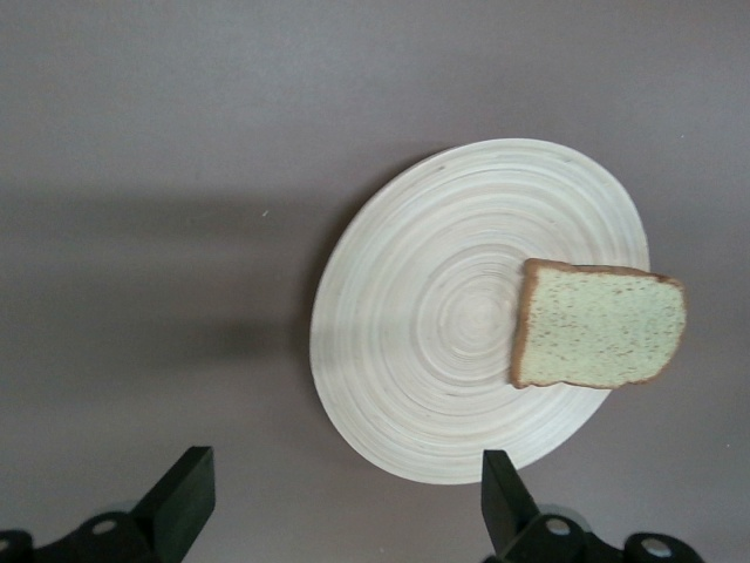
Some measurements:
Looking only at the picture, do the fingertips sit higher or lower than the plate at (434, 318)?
The fingertips are lower in the picture.

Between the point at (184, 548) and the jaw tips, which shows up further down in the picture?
The point at (184, 548) is further down in the picture.

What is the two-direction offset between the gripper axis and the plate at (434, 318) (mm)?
56 mm right and 17 mm up, roughly.

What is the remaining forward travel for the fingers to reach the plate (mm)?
It's 218 mm.

